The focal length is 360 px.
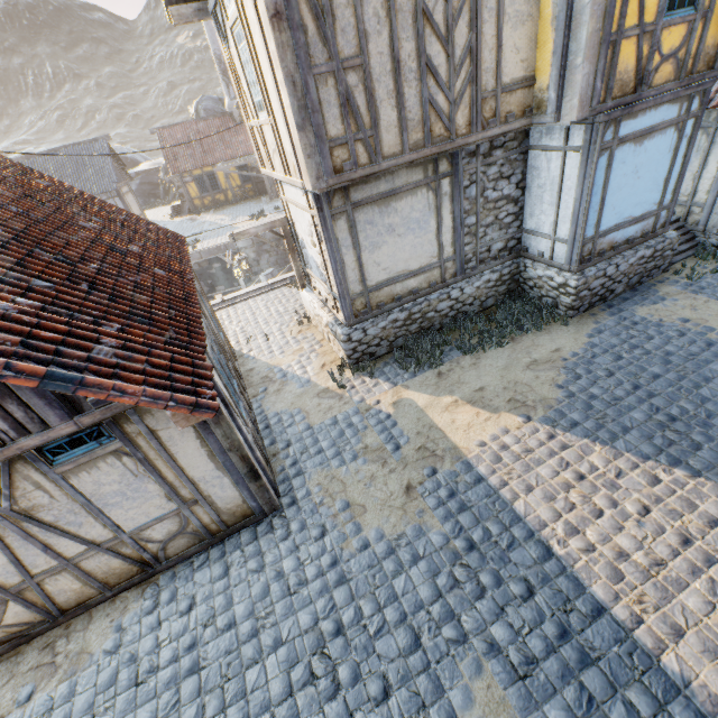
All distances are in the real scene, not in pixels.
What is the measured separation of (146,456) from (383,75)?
635 cm

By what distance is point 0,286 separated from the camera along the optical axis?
341 cm

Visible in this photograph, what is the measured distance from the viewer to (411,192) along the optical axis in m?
7.18

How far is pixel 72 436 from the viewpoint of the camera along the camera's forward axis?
3938 millimetres

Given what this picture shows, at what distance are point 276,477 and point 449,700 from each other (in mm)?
3890

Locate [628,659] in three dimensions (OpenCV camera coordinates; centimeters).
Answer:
(279, 310, 371)

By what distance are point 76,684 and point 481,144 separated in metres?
10.8

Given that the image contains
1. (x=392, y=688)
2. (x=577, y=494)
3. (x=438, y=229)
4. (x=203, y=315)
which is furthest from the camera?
(x=438, y=229)

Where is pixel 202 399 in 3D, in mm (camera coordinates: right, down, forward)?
(-1497, 392, 3434)

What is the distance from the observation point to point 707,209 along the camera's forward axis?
9.29m

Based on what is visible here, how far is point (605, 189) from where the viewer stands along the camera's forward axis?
716 cm

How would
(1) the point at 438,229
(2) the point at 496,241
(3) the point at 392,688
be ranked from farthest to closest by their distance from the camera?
(2) the point at 496,241, (1) the point at 438,229, (3) the point at 392,688

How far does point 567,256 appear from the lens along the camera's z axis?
800 cm

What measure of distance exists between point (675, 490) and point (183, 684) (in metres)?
6.79

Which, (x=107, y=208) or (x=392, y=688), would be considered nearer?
(x=392, y=688)

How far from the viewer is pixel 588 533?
471 cm

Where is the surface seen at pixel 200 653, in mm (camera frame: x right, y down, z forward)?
(-1986, 3685, 4492)

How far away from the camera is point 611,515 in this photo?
483 centimetres

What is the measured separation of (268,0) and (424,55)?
237 centimetres

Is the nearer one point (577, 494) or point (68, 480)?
point (68, 480)

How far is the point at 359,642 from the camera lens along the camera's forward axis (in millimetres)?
4266

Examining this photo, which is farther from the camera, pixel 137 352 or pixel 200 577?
pixel 200 577

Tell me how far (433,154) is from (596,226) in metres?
4.02
